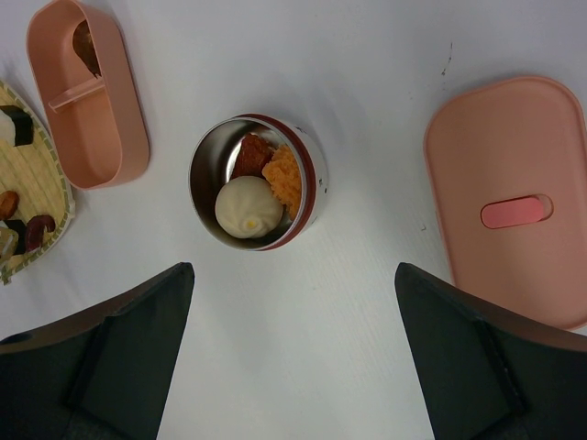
Query: How far is the pink lid at x=506, y=159 from the end of the gripper fingers? A rough figure will do.
Result: 8 in away.
Query: Gripper needs to go left or right to reach the round bowl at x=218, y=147?
Result: The round bowl? left.
Query: How deep is the round bowl relative to the fingertips, in the gripper's pointing direction? A rough figure will do.
Result: 7 in from the fingertips.
